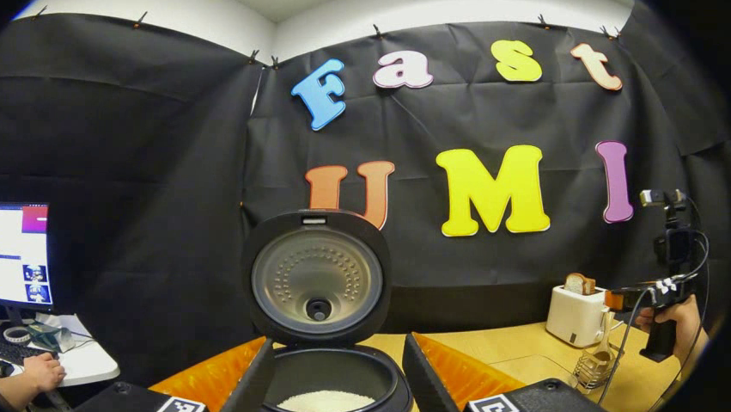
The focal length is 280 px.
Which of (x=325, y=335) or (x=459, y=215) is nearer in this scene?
(x=325, y=335)

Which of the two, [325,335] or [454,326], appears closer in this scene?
[325,335]

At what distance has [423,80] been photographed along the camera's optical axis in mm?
885

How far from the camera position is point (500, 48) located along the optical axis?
30.19 inches

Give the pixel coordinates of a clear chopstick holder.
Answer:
(594, 366)

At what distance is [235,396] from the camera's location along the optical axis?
71 mm

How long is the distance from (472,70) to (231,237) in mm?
1123

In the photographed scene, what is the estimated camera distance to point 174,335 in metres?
0.658

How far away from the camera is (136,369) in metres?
0.493

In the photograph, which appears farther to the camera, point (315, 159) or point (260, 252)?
point (315, 159)

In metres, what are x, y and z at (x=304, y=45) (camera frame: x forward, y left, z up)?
(1.143, 0.286, 0.938)

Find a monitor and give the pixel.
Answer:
(1, 254)

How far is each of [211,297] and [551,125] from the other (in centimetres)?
132.8

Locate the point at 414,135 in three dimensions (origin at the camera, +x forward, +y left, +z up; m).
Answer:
(0.877, -0.165, 0.268)

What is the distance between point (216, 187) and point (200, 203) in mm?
92

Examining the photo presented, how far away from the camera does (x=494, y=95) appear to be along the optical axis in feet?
2.564

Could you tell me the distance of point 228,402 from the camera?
0.212 feet

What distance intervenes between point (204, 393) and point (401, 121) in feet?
3.108

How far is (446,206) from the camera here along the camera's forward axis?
2.670 ft
